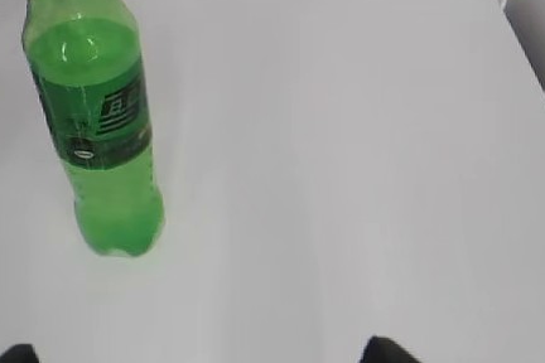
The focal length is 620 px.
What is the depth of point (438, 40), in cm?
54.6
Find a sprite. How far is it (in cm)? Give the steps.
Position in the image: (95, 122)
Edges: (48, 124), (148, 110)
Size in the image = sqrt((148 - 48)^2 + (124 - 110)^2) = 101 px
Actual size ≈ 5.5 cm
Depth = focal length * actual size / size in the image = 620 * 5.5 / 101 = 33.8 cm
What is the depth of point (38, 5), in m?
0.310
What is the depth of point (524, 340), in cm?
37.1
